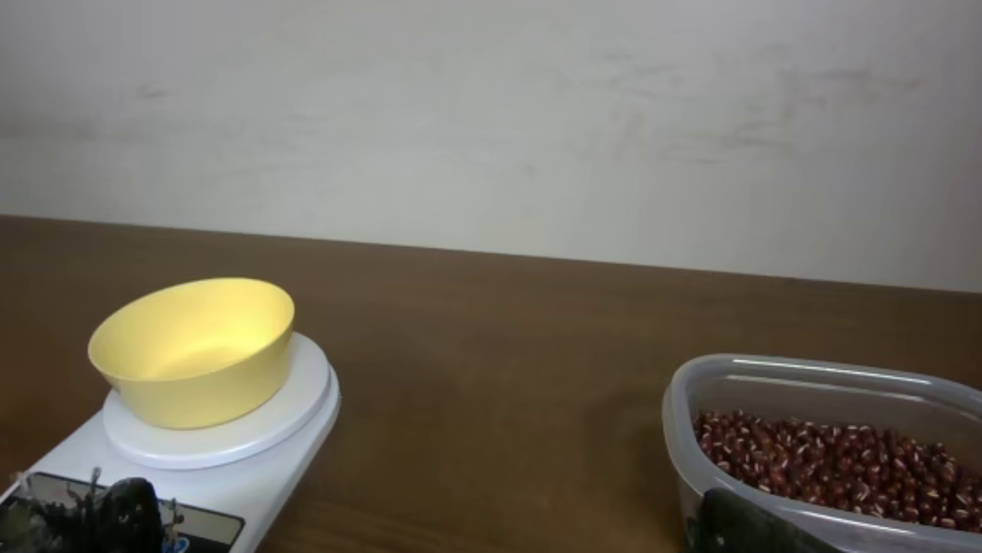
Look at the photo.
Q1. In this wrist-cam shot, is the pale-yellow bowl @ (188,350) on the left or the right side of the fingers?
A1. left

Q2. How far forward of the tool tip is the pale-yellow bowl, along the tool axis?
A2. around 26.8 cm

Q3. In this image, how far are the gripper's fingertips from the white scale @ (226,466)?
A3. around 25.8 cm

